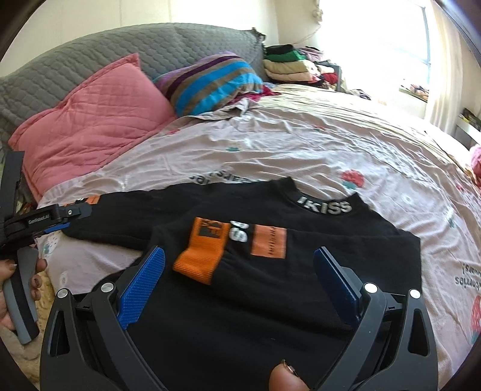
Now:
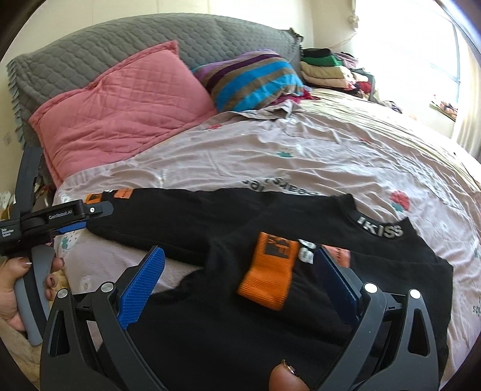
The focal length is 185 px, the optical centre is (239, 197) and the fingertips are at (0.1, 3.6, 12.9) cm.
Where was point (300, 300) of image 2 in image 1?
[229, 274]
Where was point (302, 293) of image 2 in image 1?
[229, 267]
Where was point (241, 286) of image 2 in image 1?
[176, 263]
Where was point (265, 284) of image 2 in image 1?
[197, 260]
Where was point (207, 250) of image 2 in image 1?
[150, 236]
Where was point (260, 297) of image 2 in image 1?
[191, 271]
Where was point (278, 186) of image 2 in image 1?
[222, 177]
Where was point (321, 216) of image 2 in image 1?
[260, 200]
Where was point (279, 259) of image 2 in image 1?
[211, 239]
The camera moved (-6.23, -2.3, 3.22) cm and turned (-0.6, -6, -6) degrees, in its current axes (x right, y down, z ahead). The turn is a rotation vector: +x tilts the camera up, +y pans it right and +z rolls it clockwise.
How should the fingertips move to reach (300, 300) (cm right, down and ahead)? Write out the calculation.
Match in image 1: (229, 274)
Lens distortion: too large to triangulate
Estimated depth ~ 15.5 cm
Right of the camera ~ 6.0 cm
Down from the camera ~ 10.1 cm
Offset = (right, down, depth) - fingertips = (6.0, 10.1, 15.5) - (0.1, 3.6, 12.9) = (5.9, 6.5, 2.6) cm
Between the fingers? no
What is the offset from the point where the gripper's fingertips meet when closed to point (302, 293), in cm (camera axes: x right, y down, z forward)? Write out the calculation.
Match in image 1: (229, 267)
Lens distortion: too large to triangulate
Estimated depth ~ 16.2 cm
Right of the camera ~ 6.4 cm
Down from the camera ~ 9.7 cm
Offset = (right, down, depth) - fingertips = (6.4, 9.7, 16.2) - (0.1, 3.6, 12.9) = (6.3, 6.1, 3.3) cm
Between the fingers? no
